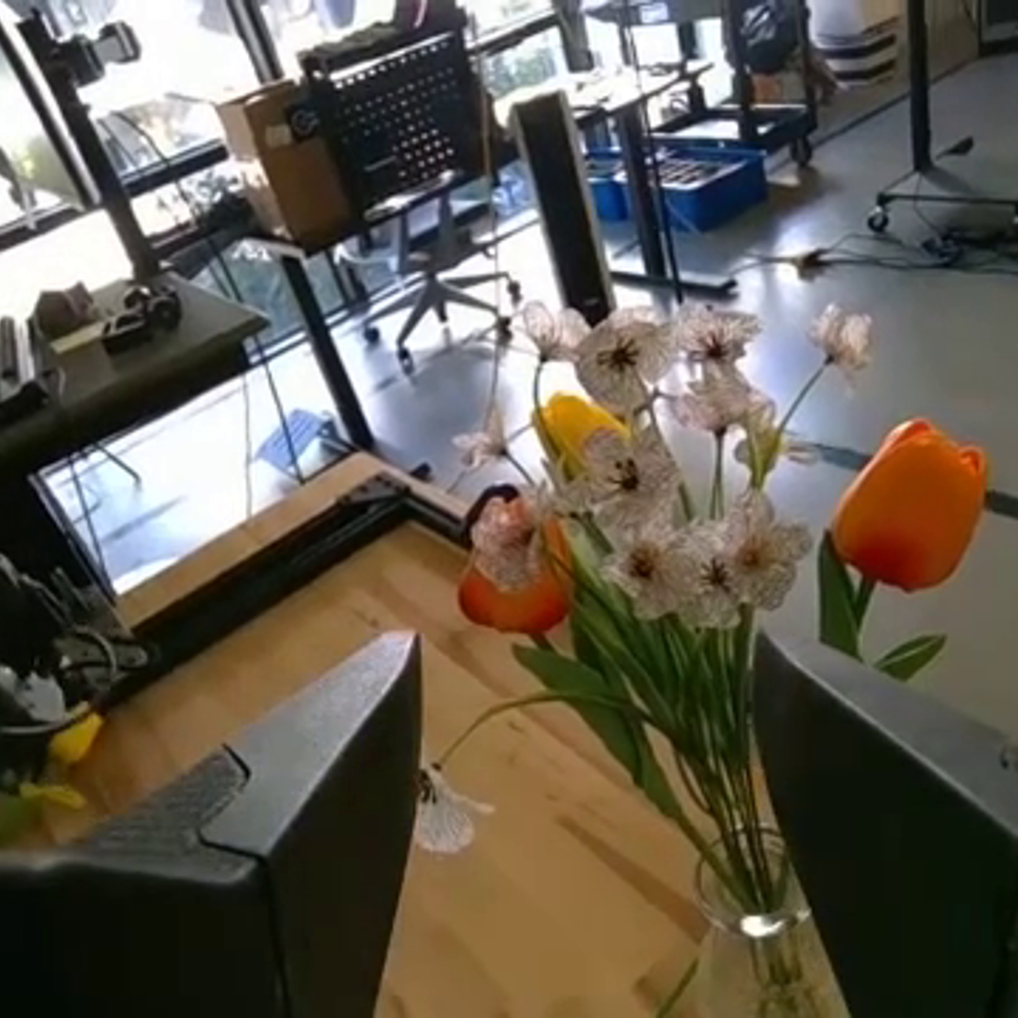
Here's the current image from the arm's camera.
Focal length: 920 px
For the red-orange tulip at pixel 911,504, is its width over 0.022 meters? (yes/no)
yes
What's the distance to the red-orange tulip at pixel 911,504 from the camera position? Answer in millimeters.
roughly 236 millimeters
